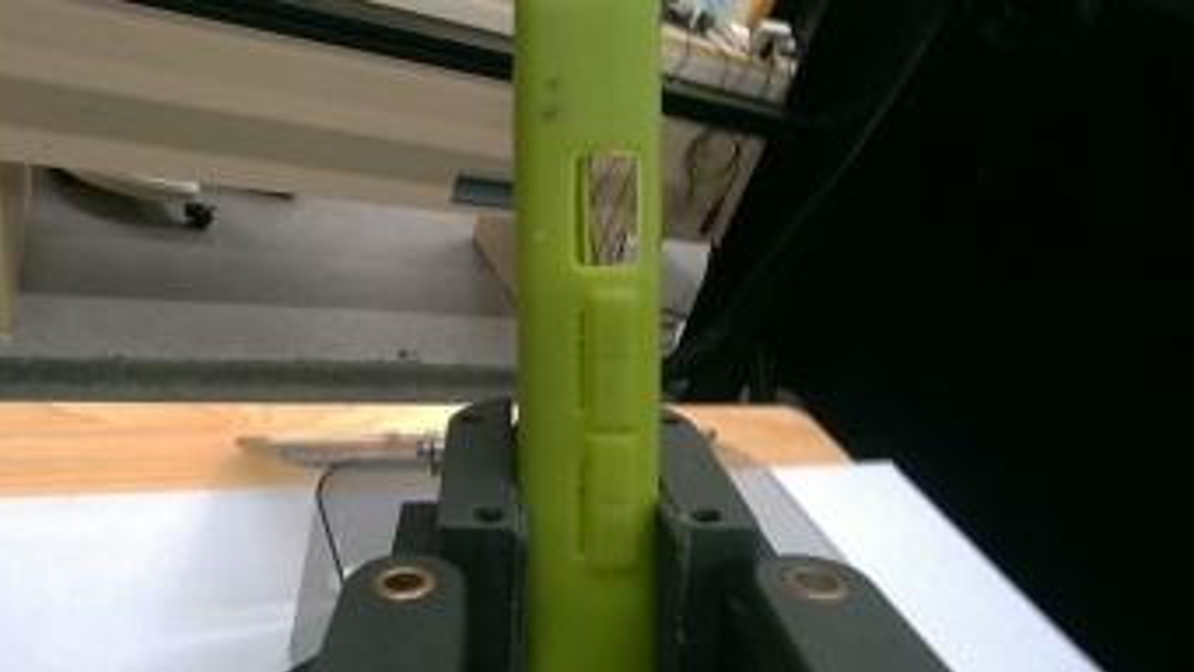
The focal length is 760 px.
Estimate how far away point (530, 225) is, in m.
0.08
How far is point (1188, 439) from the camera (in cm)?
103.4
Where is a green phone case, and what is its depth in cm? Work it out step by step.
Location: (586, 435)
Edges: (519, 420), (660, 420)
Apparent span = 660 - 519 = 141 px
Physical span ≈ 1.5 cm
Depth = focal length · physical span / apparent span = 760 · 1.5 / 141 = 8.1 cm
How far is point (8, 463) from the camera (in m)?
0.40
